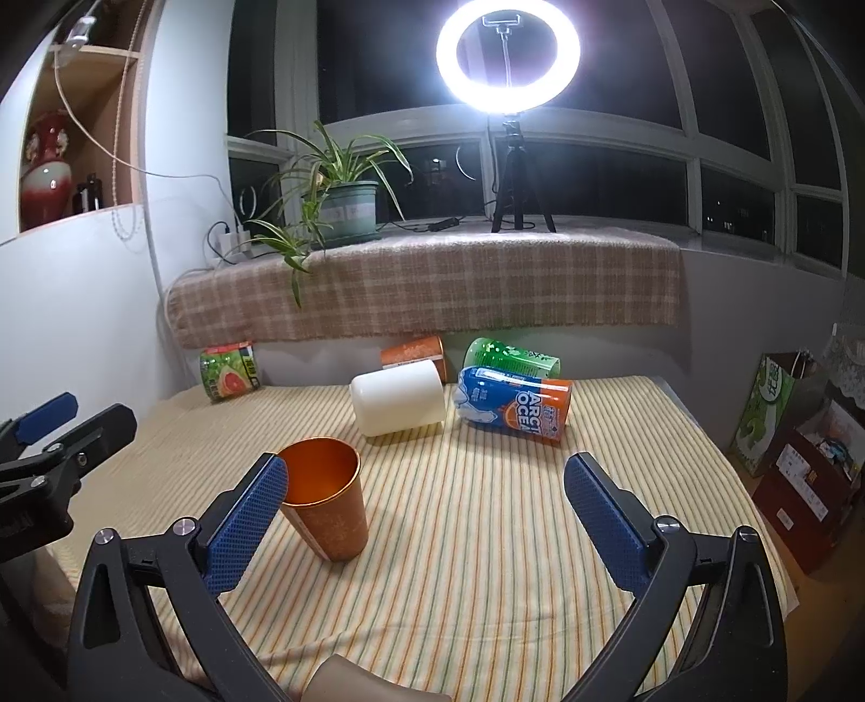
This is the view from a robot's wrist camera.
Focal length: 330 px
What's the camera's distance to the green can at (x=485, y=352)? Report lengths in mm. About 417 mm.
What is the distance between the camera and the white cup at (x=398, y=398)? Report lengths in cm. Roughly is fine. About 34 cm.
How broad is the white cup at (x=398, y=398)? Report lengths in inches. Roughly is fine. About 3 in.
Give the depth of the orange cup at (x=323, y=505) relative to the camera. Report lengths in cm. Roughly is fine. About 18 cm.
